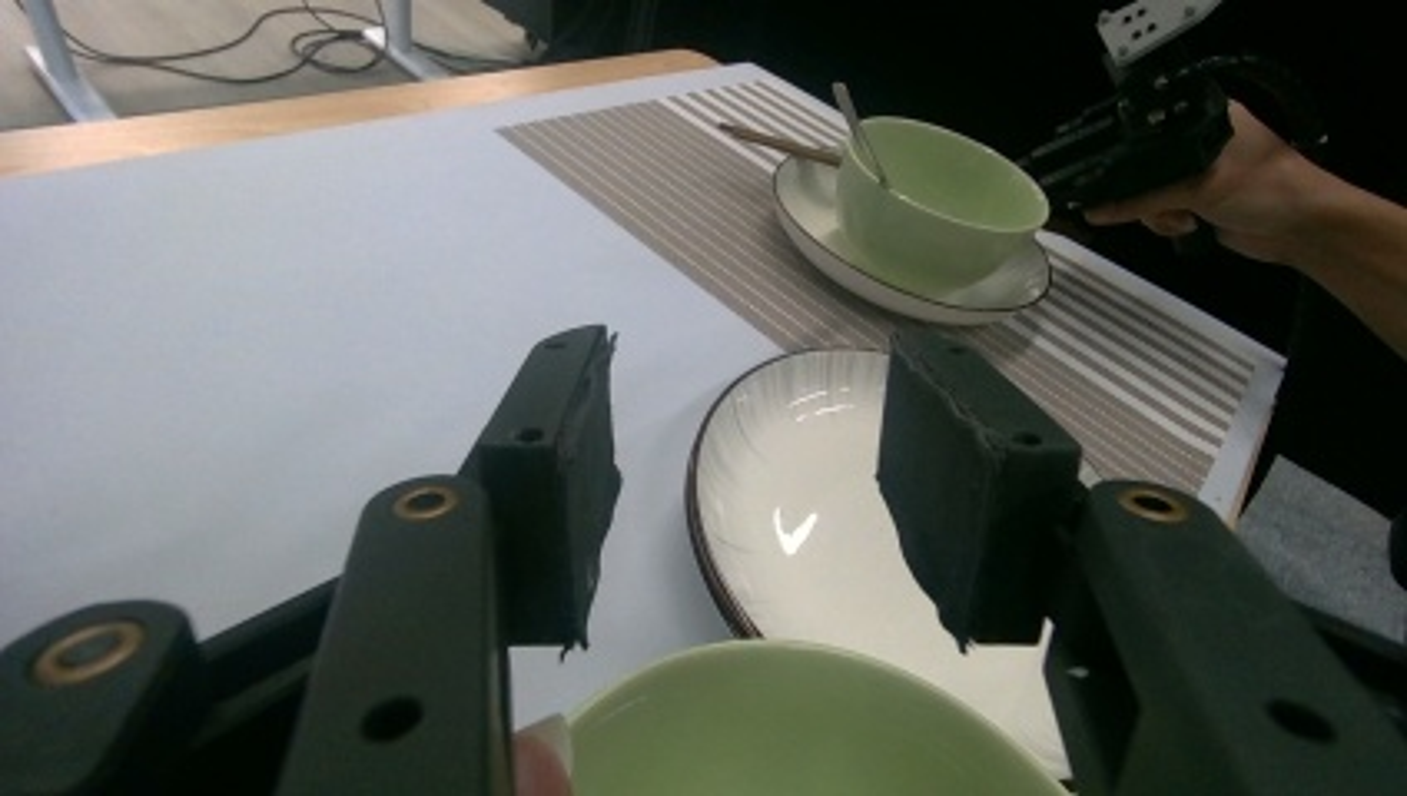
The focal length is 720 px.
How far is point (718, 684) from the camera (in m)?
0.149
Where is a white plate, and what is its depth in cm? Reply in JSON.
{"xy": [1013, 290], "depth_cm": 42.4}
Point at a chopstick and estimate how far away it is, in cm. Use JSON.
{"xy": [784, 144], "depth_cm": 51.0}
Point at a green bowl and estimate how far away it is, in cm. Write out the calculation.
Pixel: (754, 718)
Edge pixels: (569, 718), (980, 718)
Apparent size = 980 - 569 = 411 px
Physical size ≈ 8.5 cm
Distance from the camera = focal length * physical size / apparent size = 720 * 8.5 / 411 = 14.9 cm
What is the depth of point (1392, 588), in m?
1.433
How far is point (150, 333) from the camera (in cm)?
28.4
